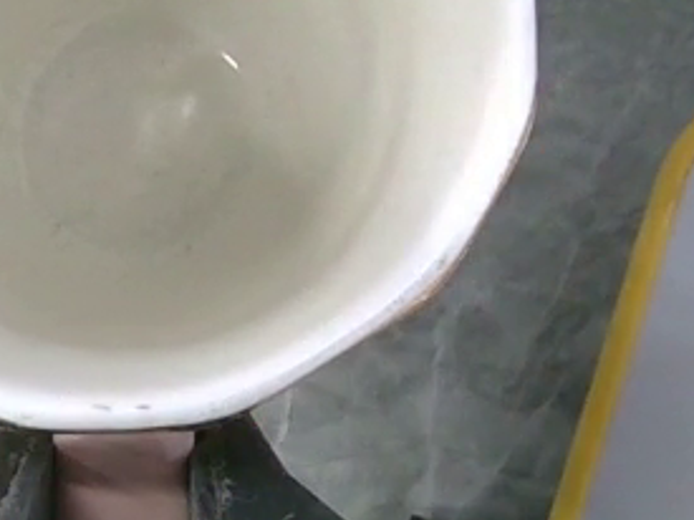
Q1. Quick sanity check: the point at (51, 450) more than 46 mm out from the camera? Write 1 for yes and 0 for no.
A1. 1

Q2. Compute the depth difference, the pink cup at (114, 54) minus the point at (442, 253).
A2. 59 mm

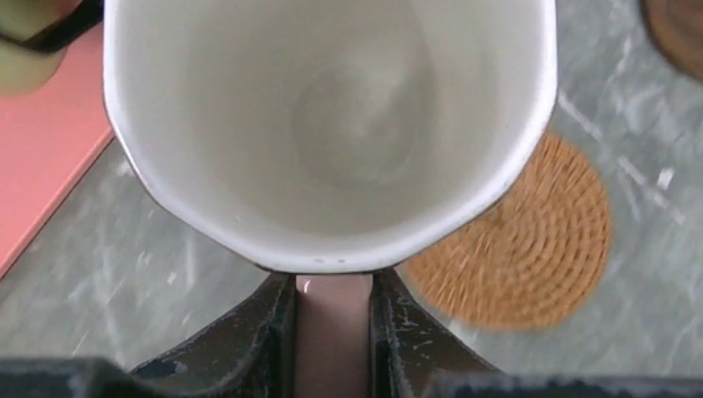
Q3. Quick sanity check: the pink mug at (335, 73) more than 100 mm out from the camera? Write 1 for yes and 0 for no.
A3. 1

